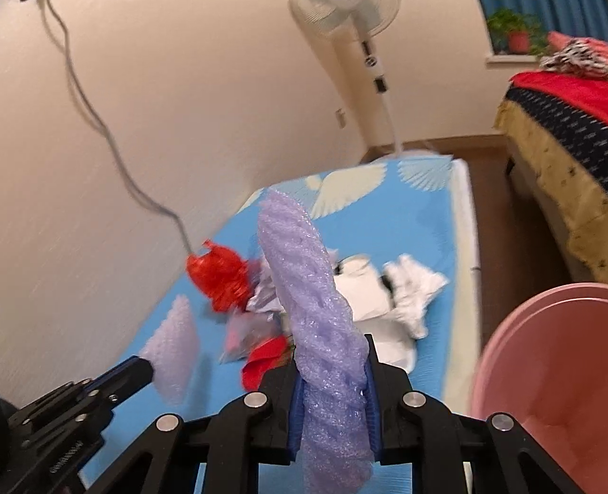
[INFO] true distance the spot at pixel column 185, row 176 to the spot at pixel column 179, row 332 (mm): 417
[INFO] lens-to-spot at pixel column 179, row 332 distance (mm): 204
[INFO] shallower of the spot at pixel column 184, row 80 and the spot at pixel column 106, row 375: spot at pixel column 106, row 375
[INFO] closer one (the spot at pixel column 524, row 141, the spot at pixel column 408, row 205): spot at pixel column 408, row 205
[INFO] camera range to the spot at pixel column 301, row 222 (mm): 127
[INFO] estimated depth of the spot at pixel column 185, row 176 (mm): 538
